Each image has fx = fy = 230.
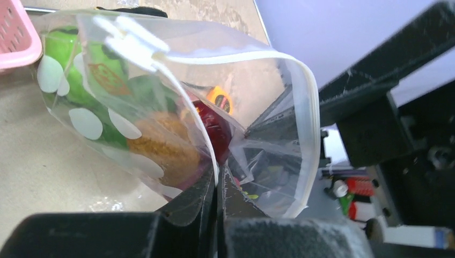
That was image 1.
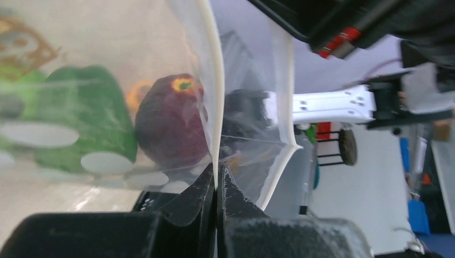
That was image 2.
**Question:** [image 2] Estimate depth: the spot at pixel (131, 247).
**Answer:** about 1.2 inches

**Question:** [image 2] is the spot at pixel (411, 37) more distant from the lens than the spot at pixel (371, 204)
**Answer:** no

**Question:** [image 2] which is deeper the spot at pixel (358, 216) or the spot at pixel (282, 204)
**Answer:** the spot at pixel (358, 216)

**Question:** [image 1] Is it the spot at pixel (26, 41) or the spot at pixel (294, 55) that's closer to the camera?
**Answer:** the spot at pixel (26, 41)

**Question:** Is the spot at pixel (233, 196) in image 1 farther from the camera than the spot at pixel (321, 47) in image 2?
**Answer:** no

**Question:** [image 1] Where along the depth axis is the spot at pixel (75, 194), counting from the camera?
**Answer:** about 10.3 inches

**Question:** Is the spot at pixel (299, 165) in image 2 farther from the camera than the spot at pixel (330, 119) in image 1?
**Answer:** yes

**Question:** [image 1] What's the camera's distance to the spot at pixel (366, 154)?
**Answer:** about 6.2 inches

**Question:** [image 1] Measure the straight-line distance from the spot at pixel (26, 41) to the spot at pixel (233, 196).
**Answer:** about 8.3 inches

